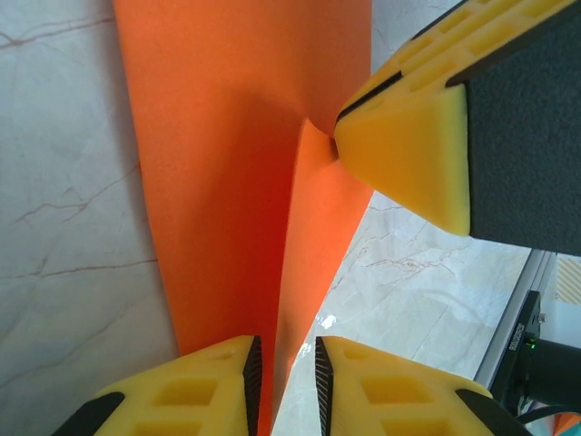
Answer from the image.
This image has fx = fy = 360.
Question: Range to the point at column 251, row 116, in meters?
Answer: 0.096 m, roughly.

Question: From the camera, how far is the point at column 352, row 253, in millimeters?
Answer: The depth is 139 mm.

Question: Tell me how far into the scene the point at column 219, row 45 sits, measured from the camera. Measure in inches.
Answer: It's about 3.4 in away.

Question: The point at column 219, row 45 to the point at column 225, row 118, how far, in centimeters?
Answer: Somewhere around 1.7 cm.

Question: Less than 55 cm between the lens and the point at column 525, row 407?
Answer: yes

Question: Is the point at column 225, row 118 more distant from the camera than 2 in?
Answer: yes

